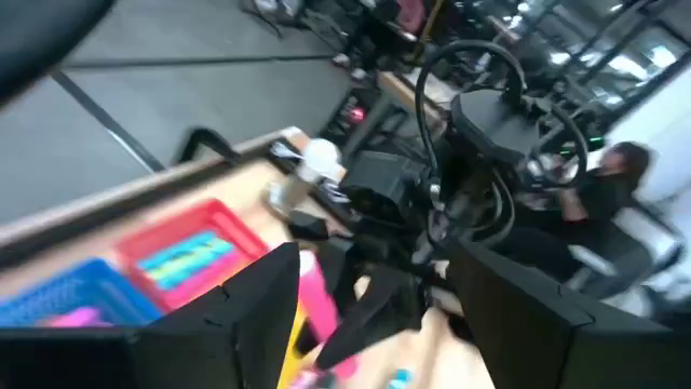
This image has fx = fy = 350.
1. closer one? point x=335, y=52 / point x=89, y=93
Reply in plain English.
From the camera's viewpoint, the closer of point x=335, y=52 and point x=89, y=93 is point x=89, y=93.
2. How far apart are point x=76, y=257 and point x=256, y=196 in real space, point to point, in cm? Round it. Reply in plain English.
As the crow flies, point x=76, y=257 to point x=256, y=196 is 28 centimeters.
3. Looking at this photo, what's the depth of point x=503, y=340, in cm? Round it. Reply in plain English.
The distance between the camera and point x=503, y=340 comes out to 8 centimeters.
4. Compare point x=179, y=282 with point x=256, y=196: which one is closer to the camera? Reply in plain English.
Between point x=256, y=196 and point x=179, y=282, the nearer to the camera turns out to be point x=179, y=282.
